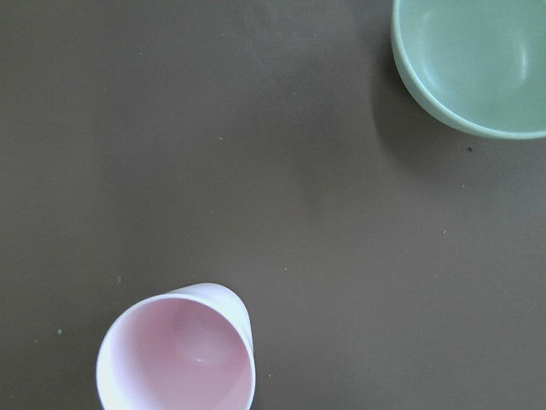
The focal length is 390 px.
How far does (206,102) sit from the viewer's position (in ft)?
0.891

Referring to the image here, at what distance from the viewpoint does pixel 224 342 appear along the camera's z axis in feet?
0.882

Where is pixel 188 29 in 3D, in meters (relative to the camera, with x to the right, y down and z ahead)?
(-0.059, -0.120, 0.273)

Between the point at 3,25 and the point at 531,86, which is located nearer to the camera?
the point at 531,86

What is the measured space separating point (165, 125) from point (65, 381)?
0.190 meters

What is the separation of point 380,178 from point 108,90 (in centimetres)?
19.6

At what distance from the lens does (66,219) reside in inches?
10.77

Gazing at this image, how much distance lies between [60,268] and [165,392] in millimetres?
117

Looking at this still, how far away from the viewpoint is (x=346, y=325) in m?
0.267

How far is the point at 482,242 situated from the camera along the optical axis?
0.264 m

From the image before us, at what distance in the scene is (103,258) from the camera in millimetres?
272

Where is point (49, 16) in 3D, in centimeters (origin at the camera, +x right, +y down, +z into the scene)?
(-15.8, -13.2, 27.6)

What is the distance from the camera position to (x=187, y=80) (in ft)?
0.893

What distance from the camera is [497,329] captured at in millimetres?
263

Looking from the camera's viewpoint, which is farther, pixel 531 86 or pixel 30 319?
pixel 30 319

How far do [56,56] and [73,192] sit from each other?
96 mm

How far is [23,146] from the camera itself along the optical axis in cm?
27.5

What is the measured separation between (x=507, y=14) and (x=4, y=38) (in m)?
0.342

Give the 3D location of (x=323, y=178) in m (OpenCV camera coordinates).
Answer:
(0.034, -0.017, 0.268)

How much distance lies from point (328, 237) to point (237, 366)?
10.4 cm
